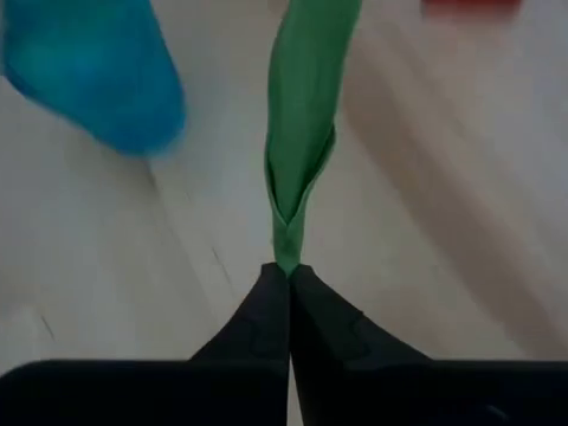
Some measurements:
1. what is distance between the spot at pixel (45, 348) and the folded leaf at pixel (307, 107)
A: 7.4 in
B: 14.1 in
A
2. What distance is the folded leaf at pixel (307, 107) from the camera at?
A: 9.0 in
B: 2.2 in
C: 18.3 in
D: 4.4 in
D
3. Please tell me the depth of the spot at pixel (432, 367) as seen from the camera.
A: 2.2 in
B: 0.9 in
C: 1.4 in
C
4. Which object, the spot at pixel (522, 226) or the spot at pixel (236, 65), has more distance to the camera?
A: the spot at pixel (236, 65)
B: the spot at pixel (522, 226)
A
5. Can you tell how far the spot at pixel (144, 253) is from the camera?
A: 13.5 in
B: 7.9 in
B
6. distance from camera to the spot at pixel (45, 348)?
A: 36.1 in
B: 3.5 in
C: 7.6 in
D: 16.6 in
C
